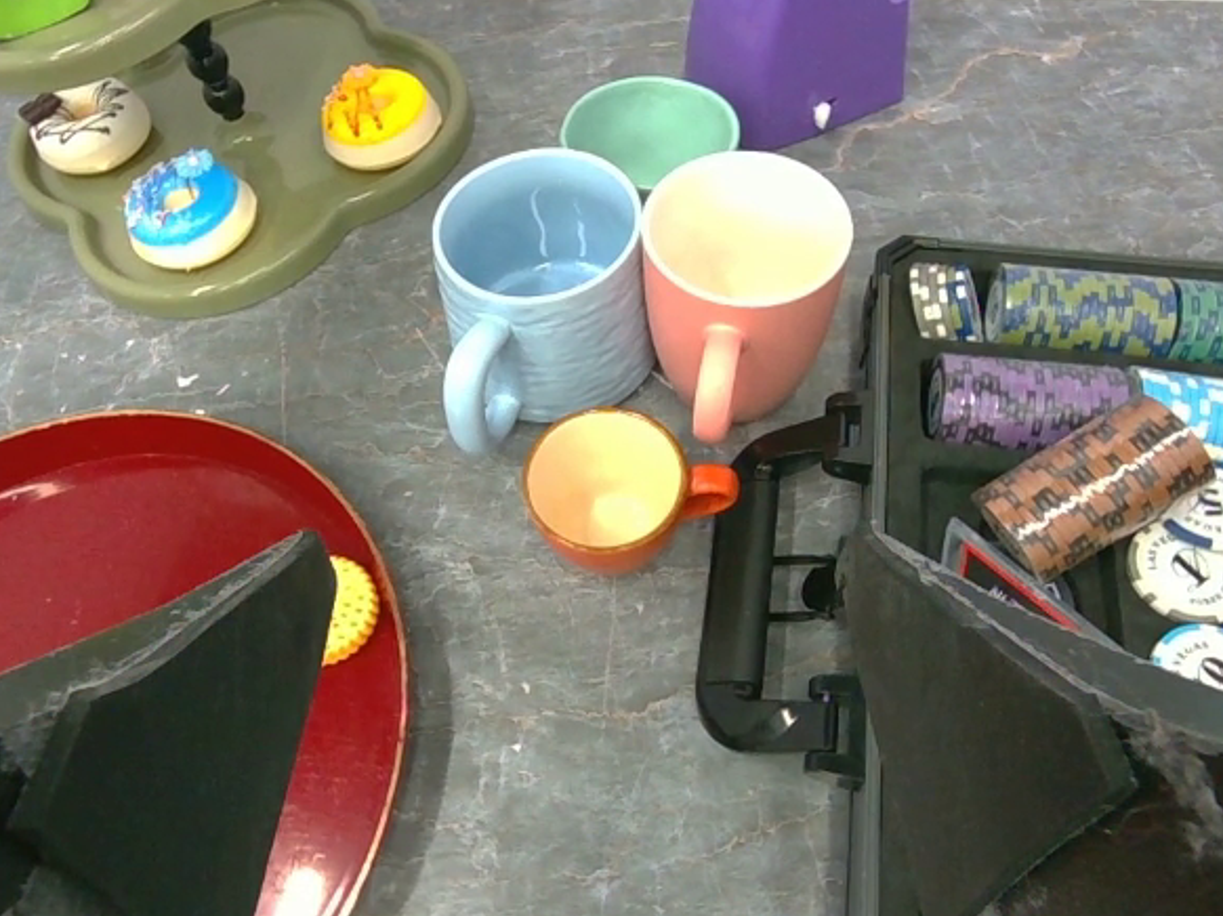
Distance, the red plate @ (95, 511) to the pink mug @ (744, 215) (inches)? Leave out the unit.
12.9

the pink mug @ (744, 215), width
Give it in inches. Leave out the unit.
2.9

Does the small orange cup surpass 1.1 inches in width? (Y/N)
Y

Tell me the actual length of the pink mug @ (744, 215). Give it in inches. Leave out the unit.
4.4

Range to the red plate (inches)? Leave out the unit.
16.8

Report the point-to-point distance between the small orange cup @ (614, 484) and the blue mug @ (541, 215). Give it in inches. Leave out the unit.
5.7

